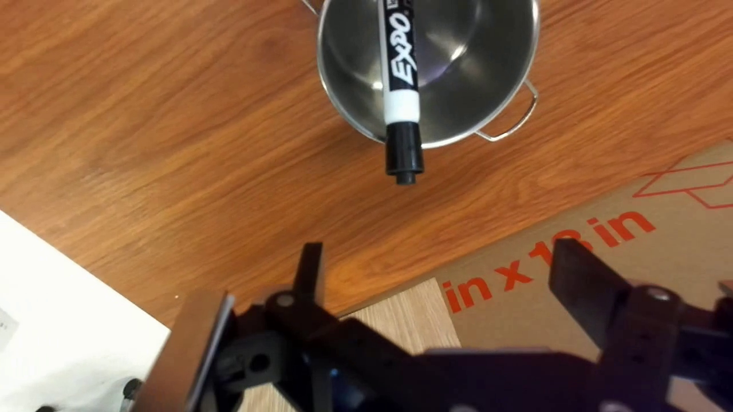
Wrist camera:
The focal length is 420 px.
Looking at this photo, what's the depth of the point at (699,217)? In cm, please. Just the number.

27.5

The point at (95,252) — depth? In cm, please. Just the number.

29.9

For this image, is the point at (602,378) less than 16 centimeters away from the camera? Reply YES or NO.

YES.

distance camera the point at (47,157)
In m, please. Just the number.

0.255

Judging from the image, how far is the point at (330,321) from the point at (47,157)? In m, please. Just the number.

0.245

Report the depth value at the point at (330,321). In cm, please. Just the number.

10.5

